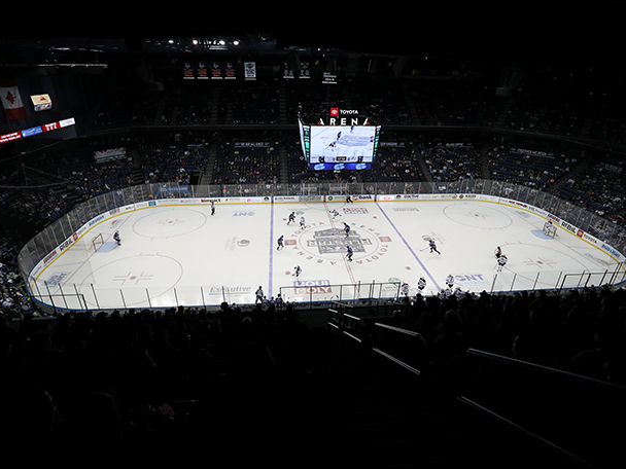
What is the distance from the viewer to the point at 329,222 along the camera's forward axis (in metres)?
26.5

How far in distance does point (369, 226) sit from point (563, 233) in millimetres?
13725

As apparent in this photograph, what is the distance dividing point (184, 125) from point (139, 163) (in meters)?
5.94

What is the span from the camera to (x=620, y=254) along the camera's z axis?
2040cm

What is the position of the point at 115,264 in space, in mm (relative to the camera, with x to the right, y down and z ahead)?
(-11181, 1724, 19696)

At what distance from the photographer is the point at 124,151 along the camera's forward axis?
34.2 metres

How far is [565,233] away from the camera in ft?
81.5

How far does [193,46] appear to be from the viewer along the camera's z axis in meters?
23.3

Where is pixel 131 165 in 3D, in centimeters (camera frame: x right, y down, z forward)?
(-1771, -676, 3386)

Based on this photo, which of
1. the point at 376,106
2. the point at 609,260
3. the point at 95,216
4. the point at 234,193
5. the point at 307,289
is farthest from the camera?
the point at 376,106

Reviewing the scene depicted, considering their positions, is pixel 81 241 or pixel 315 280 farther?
pixel 81 241

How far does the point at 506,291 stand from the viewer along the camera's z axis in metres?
16.9

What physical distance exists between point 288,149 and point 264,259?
65.5 ft

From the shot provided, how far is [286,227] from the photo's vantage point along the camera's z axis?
25401mm

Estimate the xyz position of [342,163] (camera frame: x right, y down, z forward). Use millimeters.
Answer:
(2241, -5476, 26672)

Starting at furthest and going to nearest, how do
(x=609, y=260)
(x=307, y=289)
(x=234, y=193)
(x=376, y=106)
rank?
(x=376, y=106), (x=234, y=193), (x=609, y=260), (x=307, y=289)

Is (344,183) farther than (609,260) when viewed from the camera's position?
Yes

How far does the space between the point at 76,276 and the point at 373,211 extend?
2104 centimetres

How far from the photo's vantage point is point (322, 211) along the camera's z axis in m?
29.0

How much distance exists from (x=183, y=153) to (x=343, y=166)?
1818 centimetres

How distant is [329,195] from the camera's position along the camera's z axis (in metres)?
31.1

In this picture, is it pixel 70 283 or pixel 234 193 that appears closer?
pixel 70 283

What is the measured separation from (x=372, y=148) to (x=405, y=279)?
1178cm
